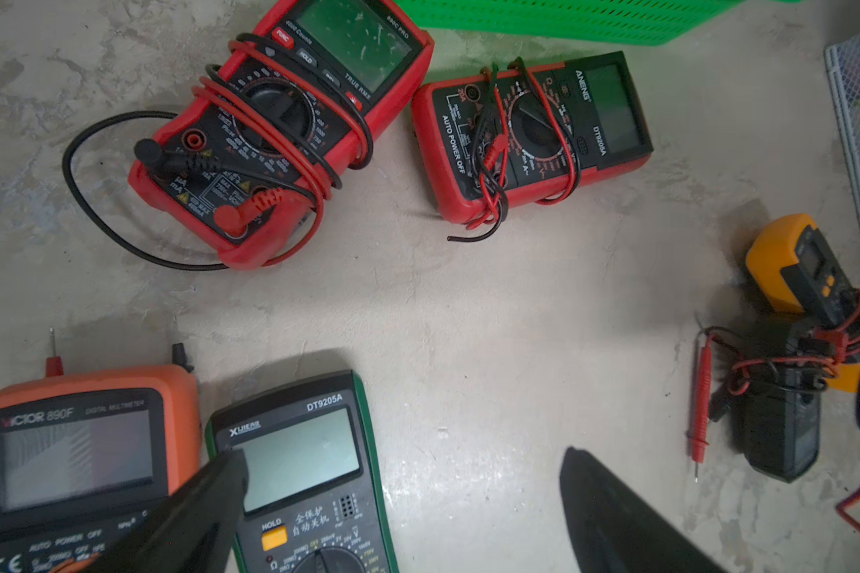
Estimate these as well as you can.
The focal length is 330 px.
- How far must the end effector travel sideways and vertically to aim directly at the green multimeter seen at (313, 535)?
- 0.049 metres left, 0.106 metres down
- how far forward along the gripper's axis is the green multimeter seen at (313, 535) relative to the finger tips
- 0.038 metres
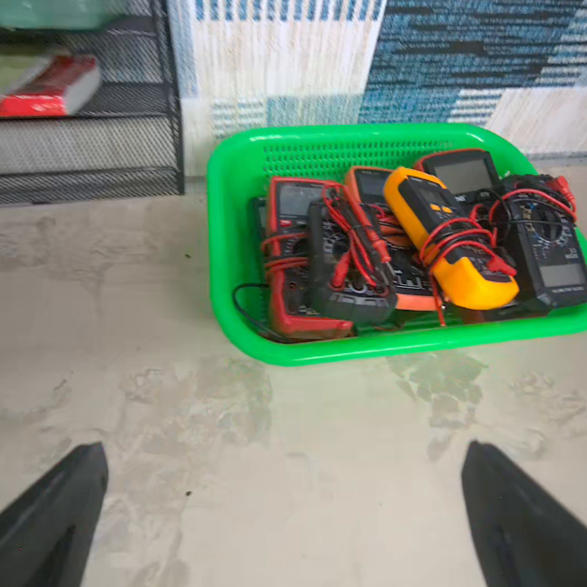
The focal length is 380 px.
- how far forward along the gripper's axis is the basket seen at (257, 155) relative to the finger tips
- 0.360 metres
